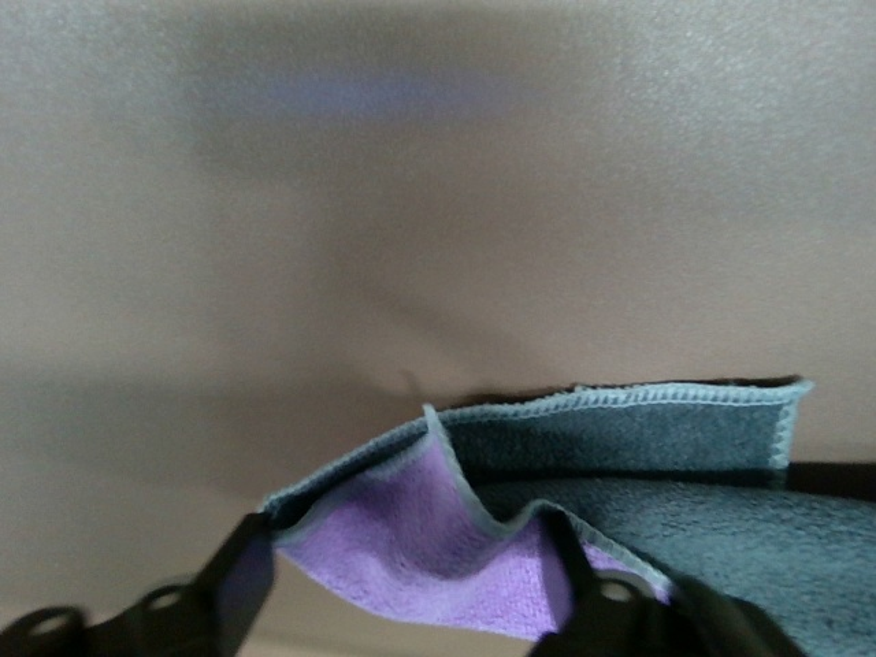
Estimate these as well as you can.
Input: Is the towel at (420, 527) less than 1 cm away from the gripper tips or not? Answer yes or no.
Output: No
